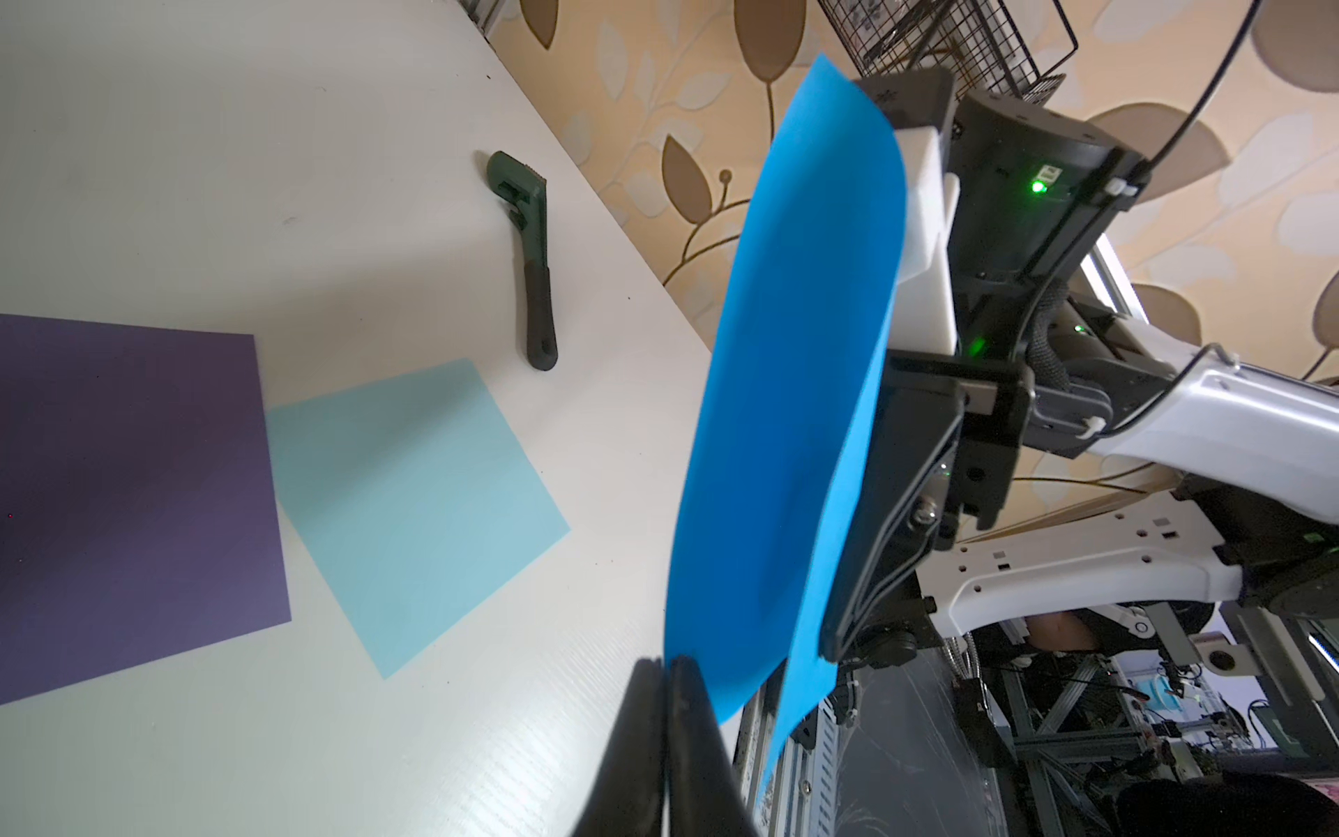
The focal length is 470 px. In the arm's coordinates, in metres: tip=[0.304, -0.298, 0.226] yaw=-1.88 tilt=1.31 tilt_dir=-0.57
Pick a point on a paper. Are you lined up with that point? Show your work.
Paper: pixel (420, 510)
Spot straight below the gripper: (337, 782)
Offset right in the picture ≈ -0.009 m, ignoring height (the point only appears right of the landing spot because of the viewpoint)
Offset up in the picture ≈ 0.124 m
Picture right, in the arm's axes = (cos(yaw), sin(yaw)) = (cos(-1.88), sin(-1.88)) = (-0.304, -0.953)
Picture up, in the arm's axes = (-sin(yaw), cos(yaw)) = (0.953, -0.304)
Move = offset right · picture right + offset up · picture up = -0.009 · (-0.304, -0.953) + 0.124 · (0.953, -0.304) = (0.121, -0.029) m
Target = tip + move = (0.304, -0.298) + (0.121, -0.029) = (0.425, -0.327) m
Length of the move = √(0.121² + (-0.029)²) = 0.124 m
Lined up (within 0.02 m)? 0.124 ≥ 0.02, so no
